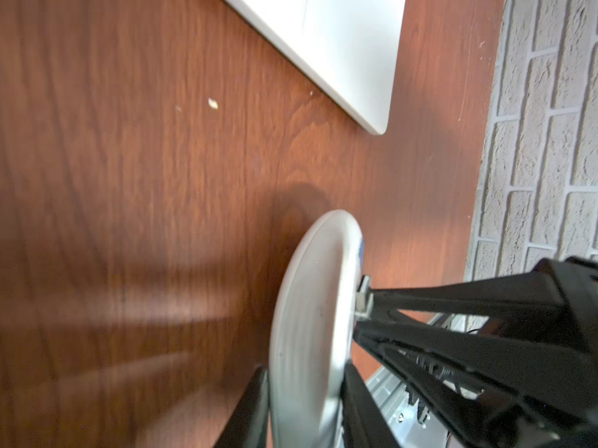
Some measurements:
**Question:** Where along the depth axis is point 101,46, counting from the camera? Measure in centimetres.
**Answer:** Point 101,46 sits about 6.7 centimetres away.

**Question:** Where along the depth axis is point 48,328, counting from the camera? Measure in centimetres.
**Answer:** Point 48,328 sits about 6.5 centimetres away.

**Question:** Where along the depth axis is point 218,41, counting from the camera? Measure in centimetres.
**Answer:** Point 218,41 sits about 8.9 centimetres away.

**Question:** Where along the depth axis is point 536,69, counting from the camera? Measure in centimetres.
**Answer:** Point 536,69 sits about 51.4 centimetres away.

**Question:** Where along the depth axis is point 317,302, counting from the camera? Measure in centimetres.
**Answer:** Point 317,302 sits about 8.6 centimetres away.

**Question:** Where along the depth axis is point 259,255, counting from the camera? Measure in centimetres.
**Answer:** Point 259,255 sits about 11.2 centimetres away.

